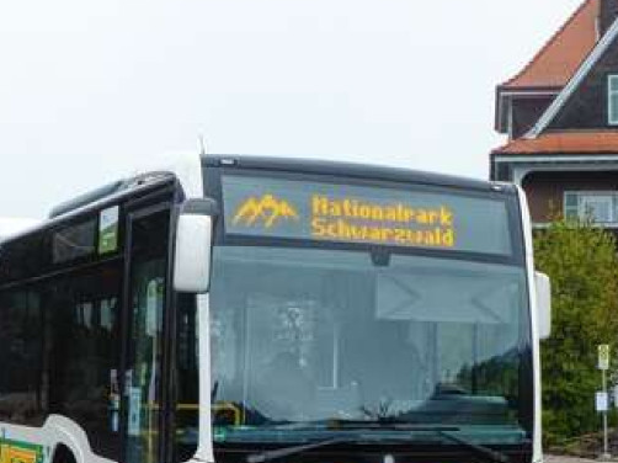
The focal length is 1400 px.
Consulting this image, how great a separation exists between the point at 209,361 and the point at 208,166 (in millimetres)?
1231

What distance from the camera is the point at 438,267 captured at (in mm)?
8804

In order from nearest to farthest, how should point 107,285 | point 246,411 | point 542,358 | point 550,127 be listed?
point 246,411, point 107,285, point 542,358, point 550,127

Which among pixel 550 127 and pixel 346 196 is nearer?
pixel 346 196

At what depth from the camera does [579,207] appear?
4662 cm

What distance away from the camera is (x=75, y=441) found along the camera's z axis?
1002 cm

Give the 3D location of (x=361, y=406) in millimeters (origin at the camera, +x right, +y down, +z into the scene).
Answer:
(314, 1052, 8349)

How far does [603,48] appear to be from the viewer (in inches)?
1885

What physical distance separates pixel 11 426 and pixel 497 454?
4984 mm

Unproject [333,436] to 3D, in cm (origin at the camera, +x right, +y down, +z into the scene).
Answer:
(14, 120, 818)

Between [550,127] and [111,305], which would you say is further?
[550,127]

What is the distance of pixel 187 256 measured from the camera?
7810 millimetres

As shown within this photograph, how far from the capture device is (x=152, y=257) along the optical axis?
8.87 m

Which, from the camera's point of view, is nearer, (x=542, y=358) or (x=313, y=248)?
(x=313, y=248)

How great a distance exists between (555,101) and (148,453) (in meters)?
40.8

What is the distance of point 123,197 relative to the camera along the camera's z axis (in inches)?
372

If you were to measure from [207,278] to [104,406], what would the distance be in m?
2.01

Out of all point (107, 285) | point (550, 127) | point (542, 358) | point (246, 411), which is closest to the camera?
point (246, 411)

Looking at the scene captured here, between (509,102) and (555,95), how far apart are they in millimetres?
2109

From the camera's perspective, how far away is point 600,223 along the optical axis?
46.2 meters

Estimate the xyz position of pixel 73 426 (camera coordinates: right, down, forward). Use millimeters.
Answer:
(-1711, 1416, 10132)

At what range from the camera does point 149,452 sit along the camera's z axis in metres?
8.58

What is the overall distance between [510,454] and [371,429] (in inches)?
38.9
